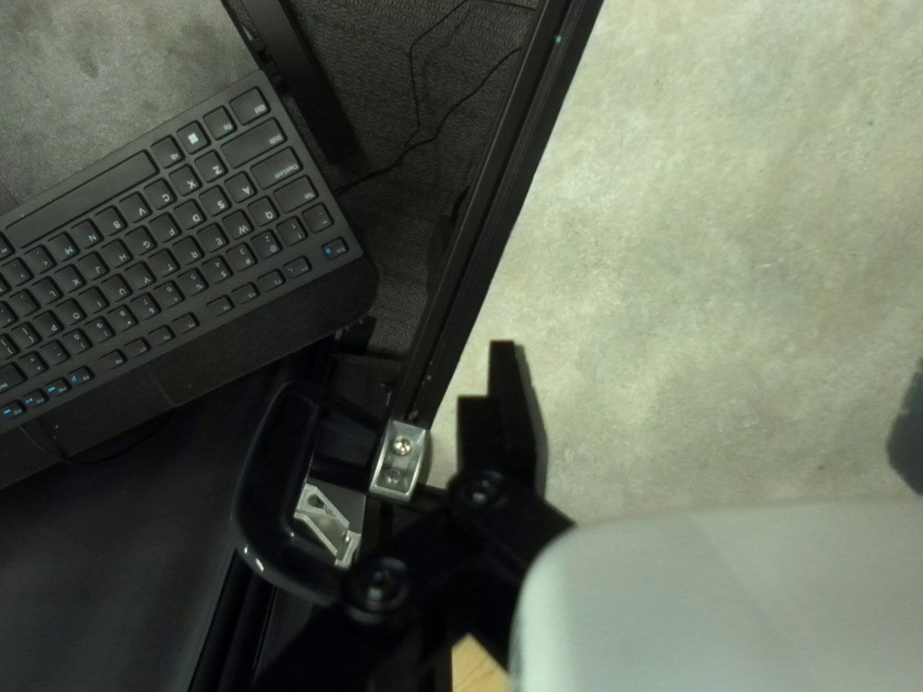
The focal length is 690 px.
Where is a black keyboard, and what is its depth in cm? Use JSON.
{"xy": [197, 224], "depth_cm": 44.1}
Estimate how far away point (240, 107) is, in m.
0.412
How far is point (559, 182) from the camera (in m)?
0.272
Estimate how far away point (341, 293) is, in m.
0.470
